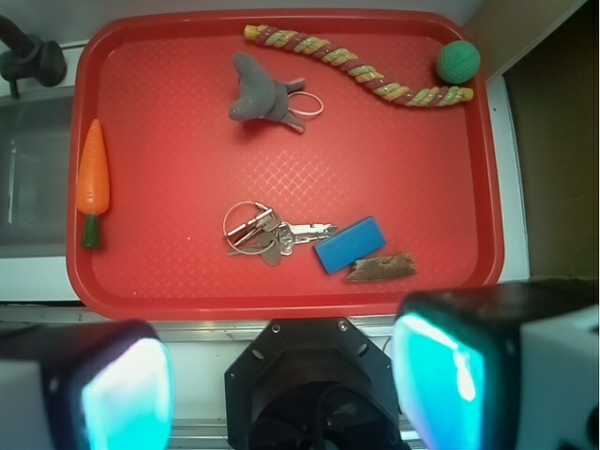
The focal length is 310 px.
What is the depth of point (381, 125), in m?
0.31
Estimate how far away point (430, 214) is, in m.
0.30
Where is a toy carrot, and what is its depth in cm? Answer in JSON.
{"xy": [93, 177], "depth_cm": 28.6}
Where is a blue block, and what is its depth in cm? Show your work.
Position in the image: (349, 243)
Edge pixels: (321, 261), (379, 230)
Apparent size = sqrt((379 - 321)**2 + (261 - 230)**2) = 66 px
True size ~ 6.2 cm
Distance = focal length * true size / apparent size = 310 * 6.2 / 66 = 29.1 cm
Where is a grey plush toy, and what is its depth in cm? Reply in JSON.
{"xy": [260, 93], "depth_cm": 26.3}
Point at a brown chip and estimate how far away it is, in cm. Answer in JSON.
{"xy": [380, 268], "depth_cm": 28.6}
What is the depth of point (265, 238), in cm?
29.7
